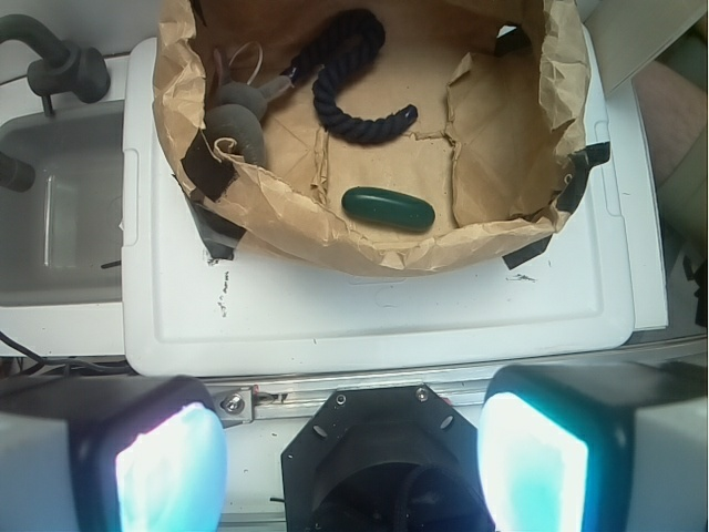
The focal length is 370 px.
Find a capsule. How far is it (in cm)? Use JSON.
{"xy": [388, 208], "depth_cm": 27.5}
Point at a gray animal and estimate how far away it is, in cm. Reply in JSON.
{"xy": [236, 121], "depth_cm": 25.9}
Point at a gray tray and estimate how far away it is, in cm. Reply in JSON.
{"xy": [57, 211], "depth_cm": 30.7}
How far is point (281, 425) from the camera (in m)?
0.28
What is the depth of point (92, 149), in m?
0.31
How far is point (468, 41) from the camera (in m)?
0.29
